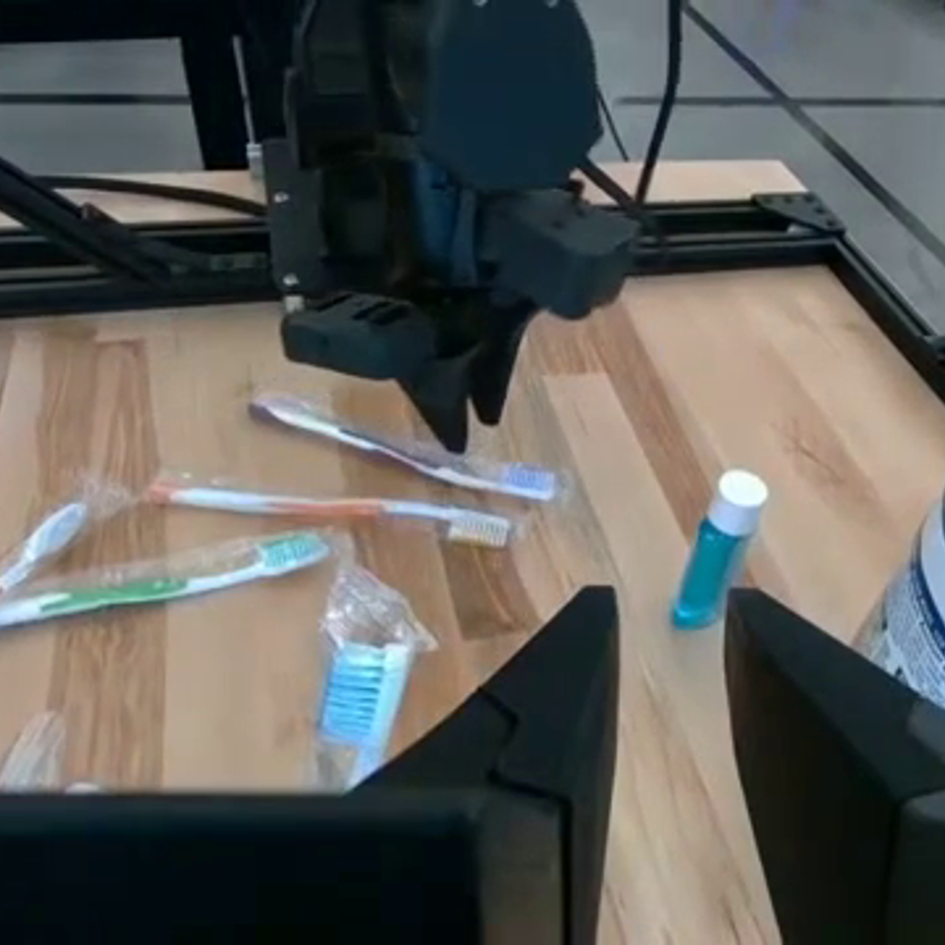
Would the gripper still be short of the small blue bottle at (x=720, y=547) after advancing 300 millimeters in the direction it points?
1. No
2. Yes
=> 1
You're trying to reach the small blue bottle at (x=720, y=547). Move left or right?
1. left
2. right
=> 2
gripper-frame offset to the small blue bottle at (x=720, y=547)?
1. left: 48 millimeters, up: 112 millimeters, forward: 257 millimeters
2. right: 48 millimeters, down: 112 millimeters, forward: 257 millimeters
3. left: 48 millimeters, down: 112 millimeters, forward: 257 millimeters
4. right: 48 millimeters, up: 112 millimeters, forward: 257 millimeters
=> 2
